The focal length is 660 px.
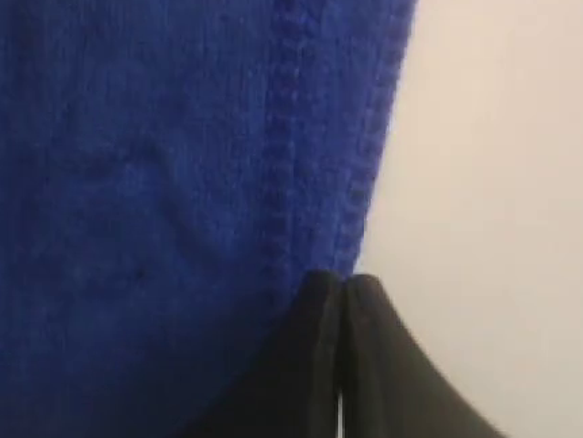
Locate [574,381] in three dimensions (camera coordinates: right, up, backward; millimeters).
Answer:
(62, -35, -147)

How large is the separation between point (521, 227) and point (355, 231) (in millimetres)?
38

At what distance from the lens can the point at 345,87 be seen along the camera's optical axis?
0.124 m

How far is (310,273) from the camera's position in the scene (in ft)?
0.385

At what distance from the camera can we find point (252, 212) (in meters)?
0.125

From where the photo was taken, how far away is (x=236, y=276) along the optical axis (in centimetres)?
12.7

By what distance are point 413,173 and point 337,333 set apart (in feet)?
0.168

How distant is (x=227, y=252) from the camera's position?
12.6 cm

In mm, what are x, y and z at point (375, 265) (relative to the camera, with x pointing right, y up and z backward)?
(18, -10, -141)

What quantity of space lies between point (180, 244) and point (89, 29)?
0.042m

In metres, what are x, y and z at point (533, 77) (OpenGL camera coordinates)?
(0.051, 0.029, -0.135)

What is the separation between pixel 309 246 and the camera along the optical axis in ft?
0.415

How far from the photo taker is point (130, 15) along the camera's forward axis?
11.8cm

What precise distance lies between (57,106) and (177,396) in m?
0.058

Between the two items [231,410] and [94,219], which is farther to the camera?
[94,219]

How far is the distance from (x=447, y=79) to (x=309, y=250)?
46mm

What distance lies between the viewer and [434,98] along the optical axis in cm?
13.5

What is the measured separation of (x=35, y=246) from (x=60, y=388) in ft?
0.086

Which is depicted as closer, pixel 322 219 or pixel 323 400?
pixel 323 400

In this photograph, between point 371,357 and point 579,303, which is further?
point 579,303

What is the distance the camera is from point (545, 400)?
0.147 meters
